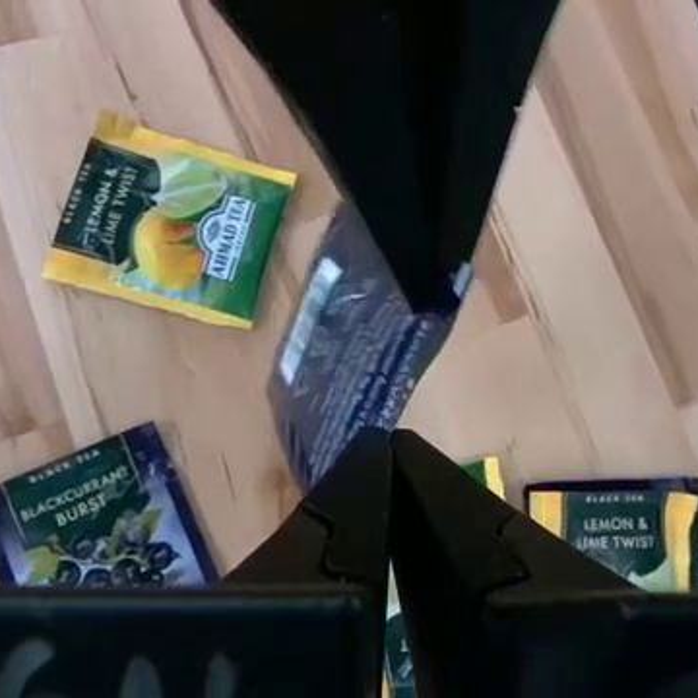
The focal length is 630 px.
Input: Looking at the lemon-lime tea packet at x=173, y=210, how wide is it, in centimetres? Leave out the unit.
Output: 7.6
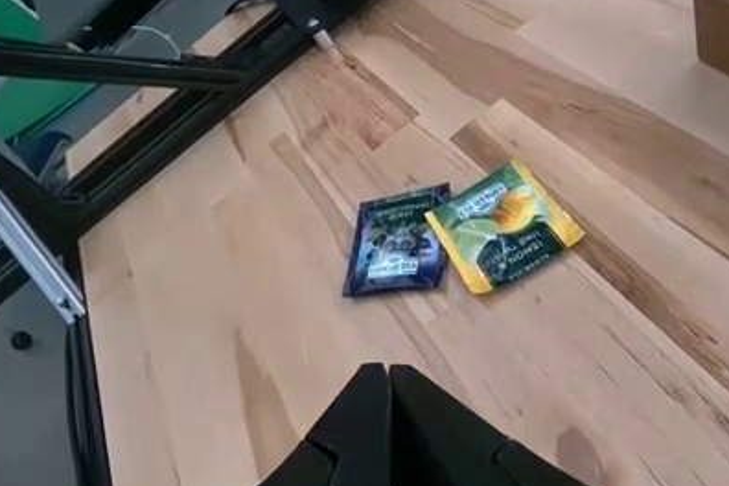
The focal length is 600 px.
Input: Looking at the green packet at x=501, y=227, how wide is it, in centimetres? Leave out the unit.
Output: 6.4
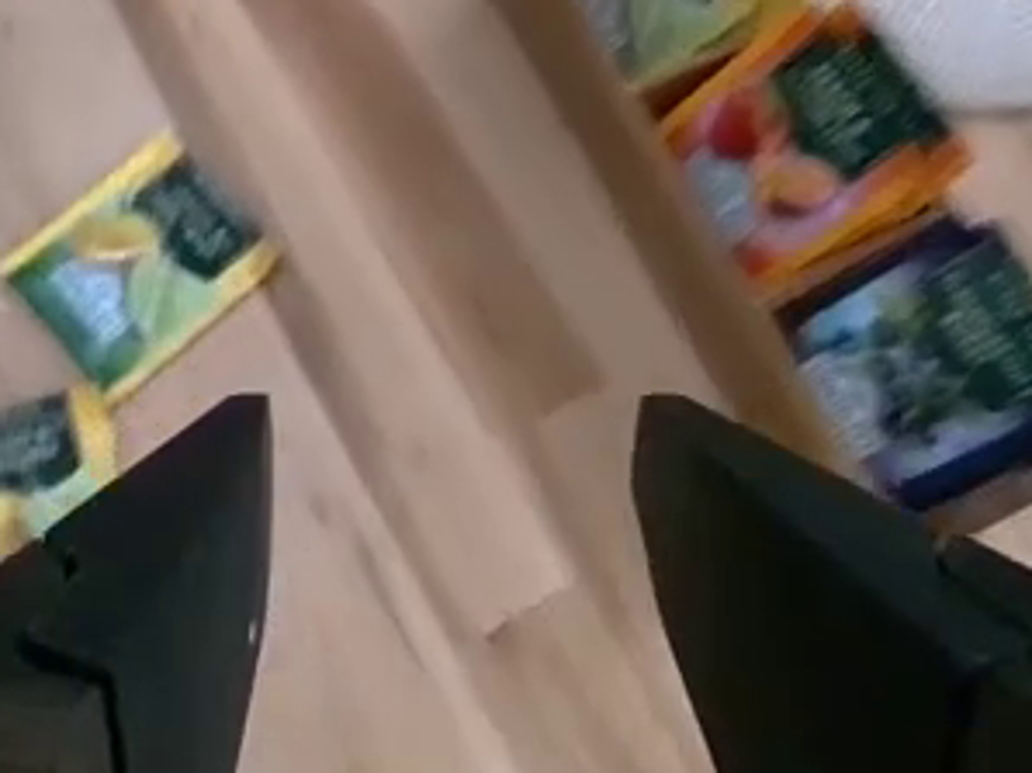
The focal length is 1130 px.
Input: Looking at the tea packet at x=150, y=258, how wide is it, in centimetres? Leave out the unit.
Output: 7.4
